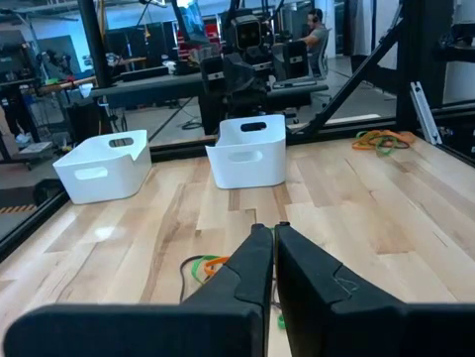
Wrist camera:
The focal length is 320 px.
Q: Measure how far the white basket located at 246,155 is from the gripper's fingertips. [mm] Just the number.
A: 430
